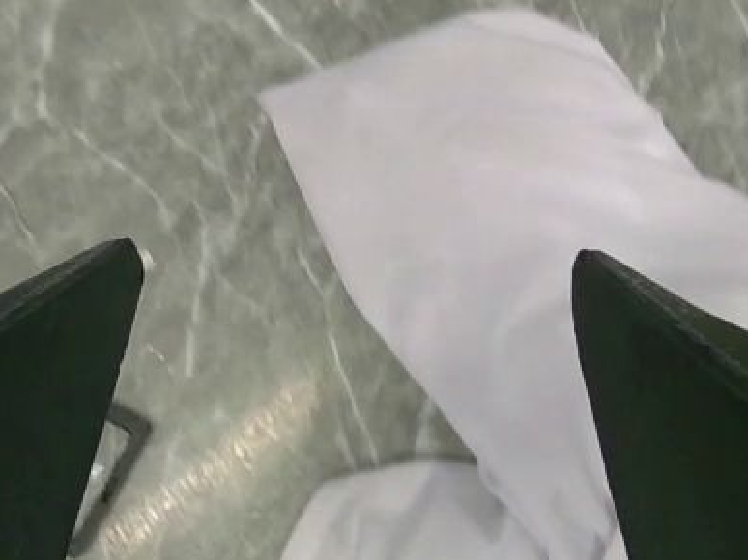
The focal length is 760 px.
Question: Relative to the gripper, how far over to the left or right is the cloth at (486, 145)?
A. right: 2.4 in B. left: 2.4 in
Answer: A

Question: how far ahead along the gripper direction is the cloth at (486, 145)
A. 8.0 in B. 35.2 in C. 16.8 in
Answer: A

